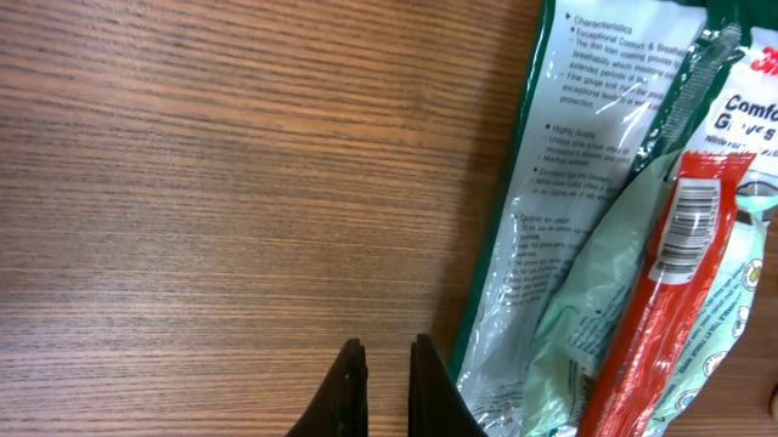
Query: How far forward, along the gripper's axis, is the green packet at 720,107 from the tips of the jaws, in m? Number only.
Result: 0.078
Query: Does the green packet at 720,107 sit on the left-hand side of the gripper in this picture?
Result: no
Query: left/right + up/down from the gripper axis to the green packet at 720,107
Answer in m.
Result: right 0.123 / up 0.046
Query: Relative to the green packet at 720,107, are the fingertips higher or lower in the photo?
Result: lower
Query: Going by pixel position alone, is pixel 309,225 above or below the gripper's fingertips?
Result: above
